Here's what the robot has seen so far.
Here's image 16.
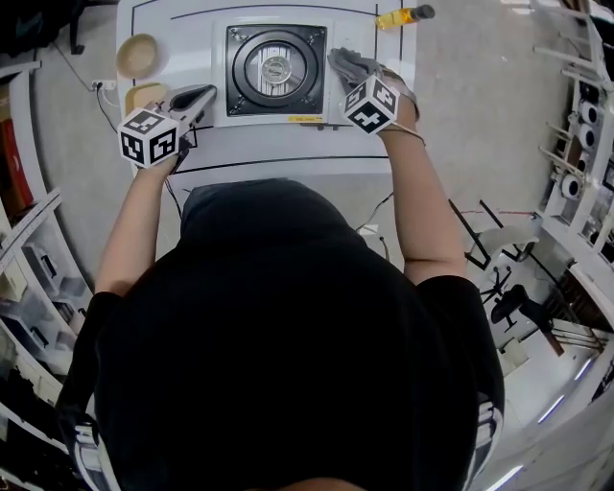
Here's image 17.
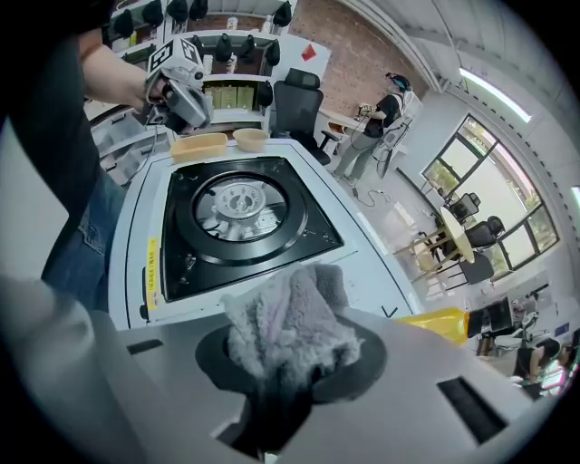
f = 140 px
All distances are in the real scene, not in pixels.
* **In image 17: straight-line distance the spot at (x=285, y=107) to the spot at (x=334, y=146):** 1.289 metres
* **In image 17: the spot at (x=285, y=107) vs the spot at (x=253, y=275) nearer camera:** the spot at (x=253, y=275)
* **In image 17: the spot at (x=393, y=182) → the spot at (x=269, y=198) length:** 3.612 metres
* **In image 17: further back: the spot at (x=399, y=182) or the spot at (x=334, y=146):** the spot at (x=399, y=182)
